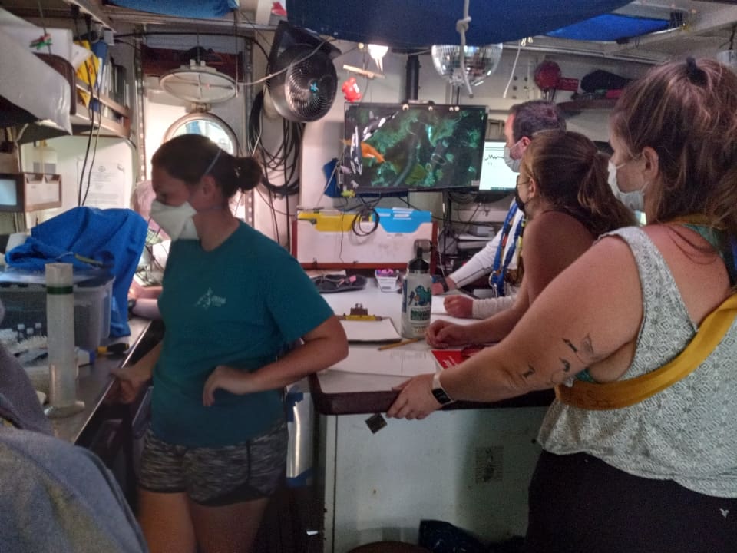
Please report the distance between the lens and the flat screen monitor at pixel (411, 147).
Options: 3.99 metres | 8.30 metres | 1.92 metres
3.99 metres
Quick question, how long is the flat screen monitor at pixel (411, 147)?
Options: 0.76 metres | 1.44 metres
0.76 metres
How much distance lies between the graduated cylinder at pixel (61, 342) and the flat screen monitor at pixel (411, 147), point to point?
Options: 2.74 metres | 4.03 metres | 5.92 metres
2.74 metres
From end to end, how long is the graduated cylinder?
Options: 0.64 metres | 0.32 metres
0.32 metres
How far does the graduated cylinder lie from the point of view of this shot?
Options: 1.53 metres | 2.25 metres | 3.31 metres
1.53 metres
